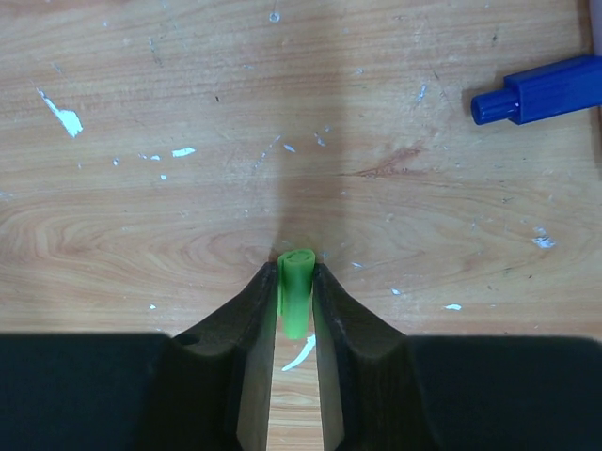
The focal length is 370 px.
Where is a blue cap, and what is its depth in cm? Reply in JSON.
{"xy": [565, 86], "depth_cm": 10.0}
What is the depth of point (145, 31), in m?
0.11
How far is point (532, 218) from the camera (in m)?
0.13
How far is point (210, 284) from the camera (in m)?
0.16
